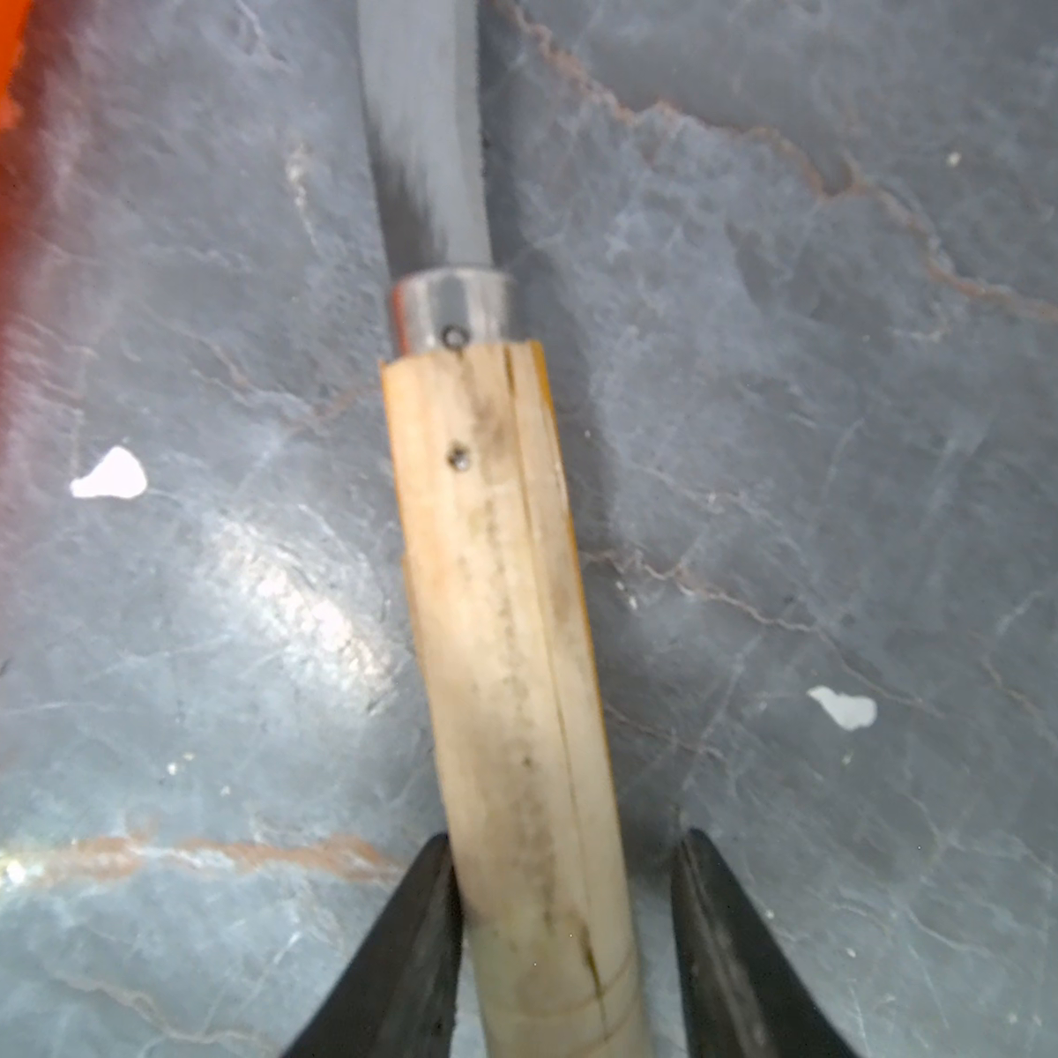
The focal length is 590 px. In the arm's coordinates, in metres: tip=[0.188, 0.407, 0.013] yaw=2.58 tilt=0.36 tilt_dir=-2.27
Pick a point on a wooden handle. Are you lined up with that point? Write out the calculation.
Wooden handle: pixel (583, 967)
Spot straight below the gripper: (575, 866)
Error right in the picture ~ 0.000 m
Error up in the picture ~ 0.000 m
Picture right, in the arm's axes = (cos(yaw), sin(yaw)) = (cos(2.58), sin(2.58)) = (-0.846, 0.533)
Picture up, in the arm's axes = (-sin(yaw), cos(yaw)) = (-0.533, -0.846)
Move = error right * picture right + error up * picture up = 0.000 * (-0.846, 0.533) + 0.000 * (-0.533, -0.846) = (0.000, 0.000) m
New position = tip + move = (0.188, 0.407) + (0.000, 0.000) = (0.188, 0.407) m
Length of the move = sqrt(0.000**2 + 0.000**2) = 0.000 m
Lined up (within 0.02 m)? 0.000 < 0.02, so yes
